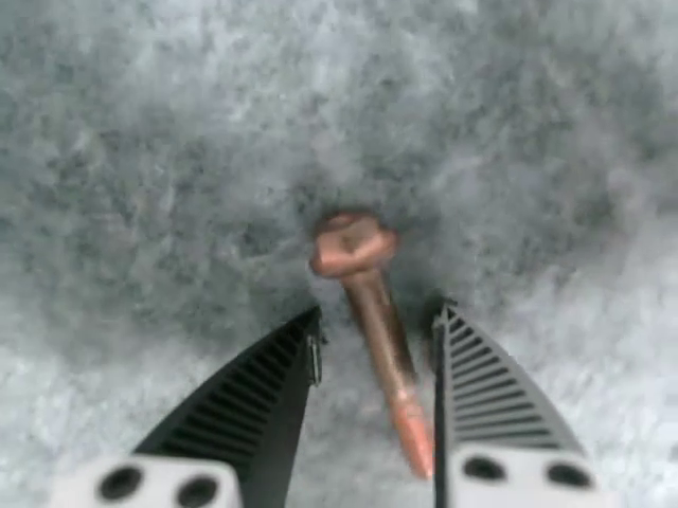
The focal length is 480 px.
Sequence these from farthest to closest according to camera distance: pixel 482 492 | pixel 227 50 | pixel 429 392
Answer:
pixel 429 392, pixel 227 50, pixel 482 492

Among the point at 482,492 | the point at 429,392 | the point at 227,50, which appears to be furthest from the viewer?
the point at 429,392

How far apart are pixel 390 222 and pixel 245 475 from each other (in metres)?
0.063

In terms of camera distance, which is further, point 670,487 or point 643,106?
point 670,487

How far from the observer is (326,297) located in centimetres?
11.6

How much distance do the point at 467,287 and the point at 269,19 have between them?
0.077m

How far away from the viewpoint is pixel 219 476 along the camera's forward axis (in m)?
0.073

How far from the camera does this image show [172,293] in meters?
0.111

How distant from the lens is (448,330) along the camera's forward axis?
0.355ft

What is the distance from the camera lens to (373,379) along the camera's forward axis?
12.2cm

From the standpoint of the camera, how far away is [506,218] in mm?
117

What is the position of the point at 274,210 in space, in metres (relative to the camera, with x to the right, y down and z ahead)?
(-0.015, -0.010, 0.110)

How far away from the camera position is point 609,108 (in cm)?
11.4

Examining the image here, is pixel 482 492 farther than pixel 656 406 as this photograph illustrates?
No

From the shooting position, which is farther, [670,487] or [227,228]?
[670,487]

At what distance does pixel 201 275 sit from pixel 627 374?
0.115 meters

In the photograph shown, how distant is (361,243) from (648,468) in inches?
4.38

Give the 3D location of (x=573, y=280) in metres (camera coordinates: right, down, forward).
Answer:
(0.060, 0.007, 0.123)

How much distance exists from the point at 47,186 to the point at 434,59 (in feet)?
0.292

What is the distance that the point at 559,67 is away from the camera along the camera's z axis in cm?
11.1

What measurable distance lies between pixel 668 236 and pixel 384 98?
8.2cm

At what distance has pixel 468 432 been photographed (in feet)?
0.261

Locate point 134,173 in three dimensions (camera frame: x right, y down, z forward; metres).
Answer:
(-0.045, -0.018, 0.104)
